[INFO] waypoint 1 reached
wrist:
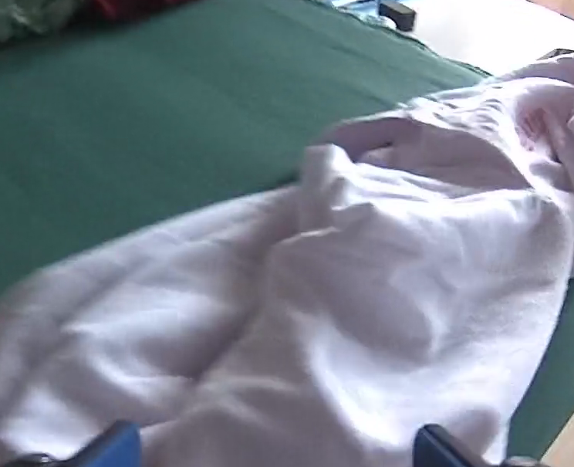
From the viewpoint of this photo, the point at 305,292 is 208 millimeters away.
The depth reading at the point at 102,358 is 208 millimeters.
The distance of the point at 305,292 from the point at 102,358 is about 81 millimeters.
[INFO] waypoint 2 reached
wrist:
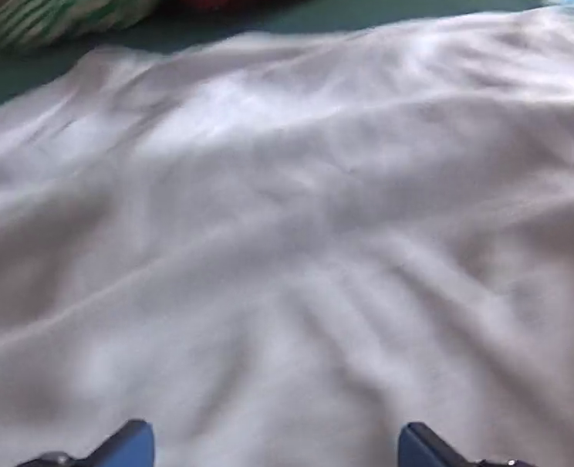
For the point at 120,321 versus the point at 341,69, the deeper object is the point at 341,69.
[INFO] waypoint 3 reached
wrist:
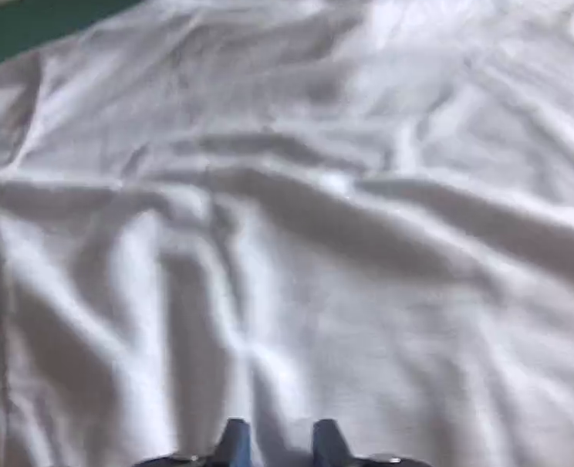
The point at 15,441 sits 154 millimeters from the camera.
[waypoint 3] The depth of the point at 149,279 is 207 millimeters.
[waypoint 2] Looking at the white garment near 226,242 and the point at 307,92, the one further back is the point at 307,92.
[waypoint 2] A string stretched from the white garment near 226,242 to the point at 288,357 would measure 55 millimeters.
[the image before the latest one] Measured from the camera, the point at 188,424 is 178 millimeters away.
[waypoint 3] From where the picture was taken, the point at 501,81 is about 335 millimeters away.
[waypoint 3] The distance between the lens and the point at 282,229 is 228 millimeters.
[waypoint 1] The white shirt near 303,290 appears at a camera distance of 208 millimeters.
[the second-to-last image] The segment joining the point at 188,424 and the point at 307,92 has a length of 176 millimeters.
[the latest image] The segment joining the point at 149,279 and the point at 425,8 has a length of 313 millimeters.
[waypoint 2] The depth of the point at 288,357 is 192 millimeters.
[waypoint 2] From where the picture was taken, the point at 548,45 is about 314 millimeters away.
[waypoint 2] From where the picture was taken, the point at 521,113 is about 247 millimeters away.
